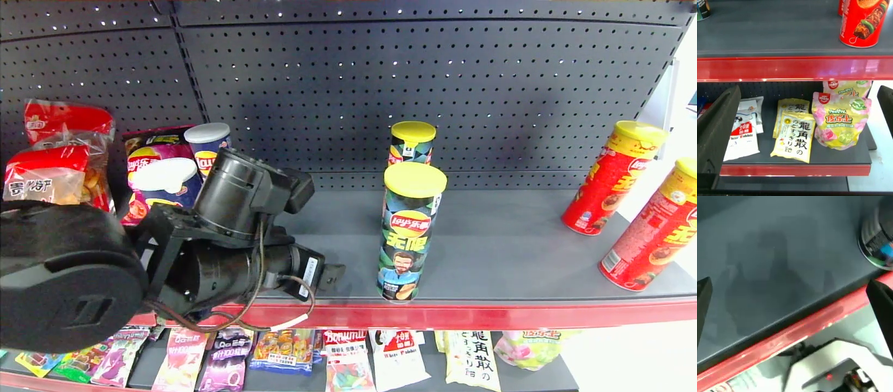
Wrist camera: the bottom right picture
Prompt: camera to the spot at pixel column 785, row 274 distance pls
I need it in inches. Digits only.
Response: 9

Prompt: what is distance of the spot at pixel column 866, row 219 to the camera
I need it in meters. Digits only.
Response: 0.22

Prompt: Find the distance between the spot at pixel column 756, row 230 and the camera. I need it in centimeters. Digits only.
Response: 23

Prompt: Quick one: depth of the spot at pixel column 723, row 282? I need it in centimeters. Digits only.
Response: 21

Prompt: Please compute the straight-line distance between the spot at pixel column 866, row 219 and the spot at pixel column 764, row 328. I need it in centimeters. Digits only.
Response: 15

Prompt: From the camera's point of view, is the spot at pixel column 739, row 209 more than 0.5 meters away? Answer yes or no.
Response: no

